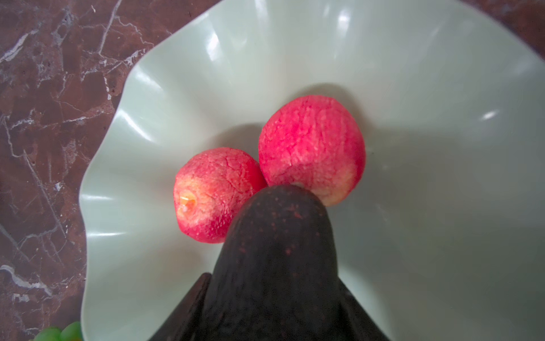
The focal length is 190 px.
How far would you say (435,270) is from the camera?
9.1 cm

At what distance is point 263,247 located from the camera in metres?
0.064

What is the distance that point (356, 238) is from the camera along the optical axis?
120 millimetres

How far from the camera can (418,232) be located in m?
0.098

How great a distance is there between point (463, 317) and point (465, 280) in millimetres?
14

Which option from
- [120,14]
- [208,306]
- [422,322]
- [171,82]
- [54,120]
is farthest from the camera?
[54,120]

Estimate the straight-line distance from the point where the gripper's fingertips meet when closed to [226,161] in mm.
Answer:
61

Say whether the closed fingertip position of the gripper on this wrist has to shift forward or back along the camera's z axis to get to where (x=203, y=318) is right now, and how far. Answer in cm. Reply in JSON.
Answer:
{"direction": "back", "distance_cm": 3.1}

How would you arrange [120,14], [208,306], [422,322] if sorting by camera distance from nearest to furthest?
[208,306]
[422,322]
[120,14]

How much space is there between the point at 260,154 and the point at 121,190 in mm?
95

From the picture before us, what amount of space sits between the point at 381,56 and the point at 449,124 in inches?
1.50

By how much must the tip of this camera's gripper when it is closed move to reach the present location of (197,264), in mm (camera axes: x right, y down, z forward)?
(-50, 14, 49)

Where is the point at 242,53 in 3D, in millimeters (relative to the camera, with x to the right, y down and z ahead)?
(-12, -60, 104)

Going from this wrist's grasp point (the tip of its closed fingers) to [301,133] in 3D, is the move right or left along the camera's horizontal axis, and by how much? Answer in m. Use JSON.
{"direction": "right", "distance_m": 0.017}

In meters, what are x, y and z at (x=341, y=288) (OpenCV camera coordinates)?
(0.031, 0.045, 0.078)

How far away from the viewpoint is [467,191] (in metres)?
0.078

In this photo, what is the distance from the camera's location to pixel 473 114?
72 mm

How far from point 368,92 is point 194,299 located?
0.115 meters

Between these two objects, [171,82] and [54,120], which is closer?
[171,82]

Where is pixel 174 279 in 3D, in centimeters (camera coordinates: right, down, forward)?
(-6.3, 7.0, 13.2)

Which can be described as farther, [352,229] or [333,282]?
[352,229]

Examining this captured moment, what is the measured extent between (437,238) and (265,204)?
3.35 inches

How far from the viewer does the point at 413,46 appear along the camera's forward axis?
7.5 cm

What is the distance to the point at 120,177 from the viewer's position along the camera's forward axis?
4.80 inches

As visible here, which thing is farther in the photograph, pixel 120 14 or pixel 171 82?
pixel 120 14

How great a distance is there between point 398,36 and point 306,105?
0.042 m

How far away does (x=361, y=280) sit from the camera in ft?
0.386
